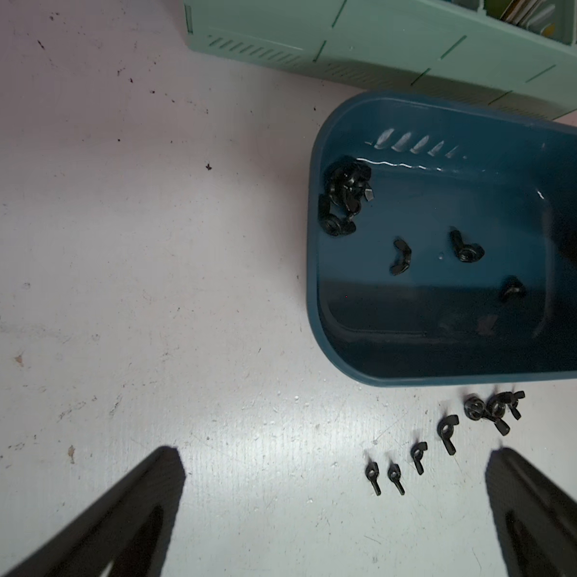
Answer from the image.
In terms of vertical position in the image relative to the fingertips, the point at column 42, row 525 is further down.
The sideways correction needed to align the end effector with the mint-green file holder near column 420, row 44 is 55 mm to the right.
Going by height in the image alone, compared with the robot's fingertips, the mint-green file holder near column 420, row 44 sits higher.
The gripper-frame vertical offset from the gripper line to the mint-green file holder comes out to 122 mm up.
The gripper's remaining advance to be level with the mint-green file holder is 184 mm.
